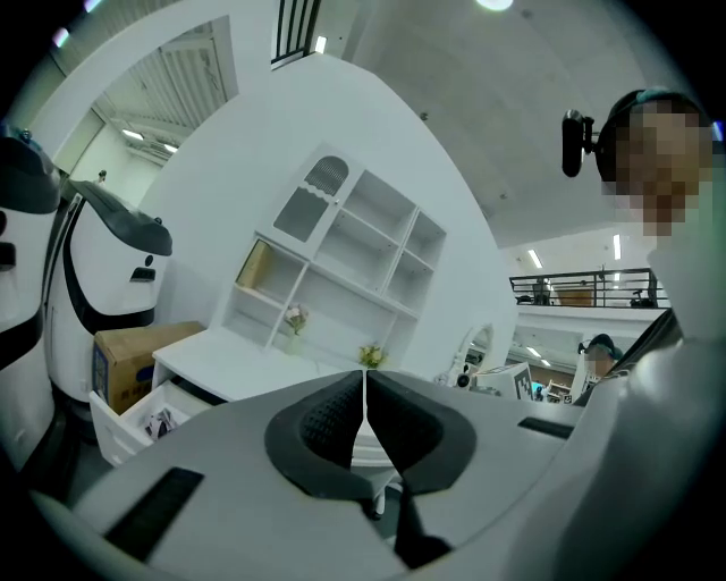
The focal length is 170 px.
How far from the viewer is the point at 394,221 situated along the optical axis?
130.5 centimetres

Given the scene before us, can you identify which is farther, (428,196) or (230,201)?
(428,196)

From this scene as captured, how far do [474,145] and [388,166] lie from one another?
4.285 metres

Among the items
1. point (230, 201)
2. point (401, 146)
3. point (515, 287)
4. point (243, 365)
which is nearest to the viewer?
point (243, 365)

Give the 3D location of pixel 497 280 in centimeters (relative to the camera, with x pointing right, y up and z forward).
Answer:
(167.9, 10.0, 183.5)

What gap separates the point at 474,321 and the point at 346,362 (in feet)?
4.629

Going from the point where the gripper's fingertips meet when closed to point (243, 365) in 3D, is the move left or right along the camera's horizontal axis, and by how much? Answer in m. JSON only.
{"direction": "left", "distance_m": 0.505}

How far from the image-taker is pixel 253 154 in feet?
3.138

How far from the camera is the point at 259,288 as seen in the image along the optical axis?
98.0 centimetres

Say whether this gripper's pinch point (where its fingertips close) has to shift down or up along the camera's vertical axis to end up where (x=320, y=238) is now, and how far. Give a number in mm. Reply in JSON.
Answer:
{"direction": "up", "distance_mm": 317}

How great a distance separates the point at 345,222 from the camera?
3.458ft

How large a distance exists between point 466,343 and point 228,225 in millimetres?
2287

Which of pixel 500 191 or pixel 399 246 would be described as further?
pixel 500 191

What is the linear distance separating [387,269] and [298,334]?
70.6 centimetres

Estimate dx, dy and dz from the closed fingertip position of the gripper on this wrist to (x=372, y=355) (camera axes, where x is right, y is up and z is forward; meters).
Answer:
(0.056, -0.431, 1.079)

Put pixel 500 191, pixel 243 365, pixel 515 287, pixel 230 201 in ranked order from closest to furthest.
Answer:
pixel 243 365, pixel 230 201, pixel 500 191, pixel 515 287

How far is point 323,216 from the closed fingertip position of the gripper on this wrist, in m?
0.913

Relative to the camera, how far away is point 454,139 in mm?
3322

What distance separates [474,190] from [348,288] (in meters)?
5.734

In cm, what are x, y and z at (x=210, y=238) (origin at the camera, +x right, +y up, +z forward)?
(-101.5, 33.2, 88.9)

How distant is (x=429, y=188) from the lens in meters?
1.475

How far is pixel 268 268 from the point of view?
972 millimetres

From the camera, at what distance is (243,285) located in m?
0.752

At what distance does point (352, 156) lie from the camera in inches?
47.78

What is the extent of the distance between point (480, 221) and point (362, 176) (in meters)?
1.586

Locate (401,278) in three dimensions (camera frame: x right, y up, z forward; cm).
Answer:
(29.1, 8.0, 131.6)

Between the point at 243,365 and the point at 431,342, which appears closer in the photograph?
the point at 243,365
